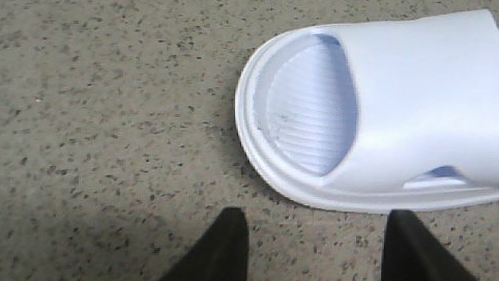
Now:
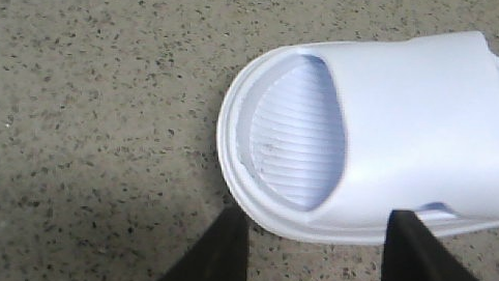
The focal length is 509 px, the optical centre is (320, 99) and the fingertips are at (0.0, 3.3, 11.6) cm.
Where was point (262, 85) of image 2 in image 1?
[278, 60]
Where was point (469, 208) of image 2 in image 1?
[479, 173]
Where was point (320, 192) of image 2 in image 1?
[333, 160]
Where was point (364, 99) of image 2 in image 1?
[376, 71]
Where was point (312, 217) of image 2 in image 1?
[326, 180]
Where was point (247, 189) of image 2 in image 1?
[264, 154]
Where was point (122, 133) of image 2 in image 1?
[145, 108]
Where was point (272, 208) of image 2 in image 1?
[288, 172]
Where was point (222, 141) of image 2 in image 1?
[239, 112]
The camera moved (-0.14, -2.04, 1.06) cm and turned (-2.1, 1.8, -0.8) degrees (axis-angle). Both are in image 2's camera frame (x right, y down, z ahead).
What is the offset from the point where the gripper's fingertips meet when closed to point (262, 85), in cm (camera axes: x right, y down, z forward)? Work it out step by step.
In image 1: (278, 60)
Lens distortion: small
With the camera's turn undone = (278, 60) rotated by (2.1, -1.8, 0.8) degrees = (262, 40)
Parallax in y = 40 - 85 = -45 px
Pixels from centre = 40 - 99 = -59 px
Depth = (focal length * move down - pixels from centre * move ahead) / parallax = (509 * (-2.04) - (-59) * 1.06) / (-45) = (-1038.36 - (-62.54)) / (-45) = -975.82 / (-45) = 21.7 cm
Right of the camera = (x - centre x) * depth / focal length = (262 - 320) * 21.7 / 509 = -2.5 cm
Down from the camera = (y - centre y) * depth / focal length = (85 - 99) * 21.7 / 509 = -0.6 cm
Offset = (right, down, depth) - fingertips = (-2.5, -0.6, 21.7) - (0.0, 3.3, 11.6) = (-2.5, -3.9, 10.1) cm
Between the fingers? no
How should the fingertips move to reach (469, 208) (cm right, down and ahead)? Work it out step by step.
In image 1: (479, 173)
Lens distortion: small
With the camera's turn undone = (479, 173) rotated by (2.1, -1.8, 0.8) degrees = (460, 156)
Parallax in y = 156 - 208 = -52 px
Pixels from centre = 156 - 99 = 57 px
Depth = (focal length * move down - pixels from centre * move ahead) / parallax = (509 * (-2.04) - 57 * 1.06) / (-52) = (-1038.36 - 60.42) / (-52) = -1098.78 / (-52) = 21.1 cm
Right of the camera = (x - centre x) * depth / focal length = (469 - 320) * 21.1 / 509 = 6.2 cm
Down from the camera = (y - centre y) * depth / focal length = (208 - 99) * 21.1 / 509 = 4.5 cm
Offset = (right, down, depth) - fingertips = (6.2, 4.5, 21.1) - (0.0, 3.3, 11.6) = (6.2, 1.2, 9.5) cm
Between the fingers? no
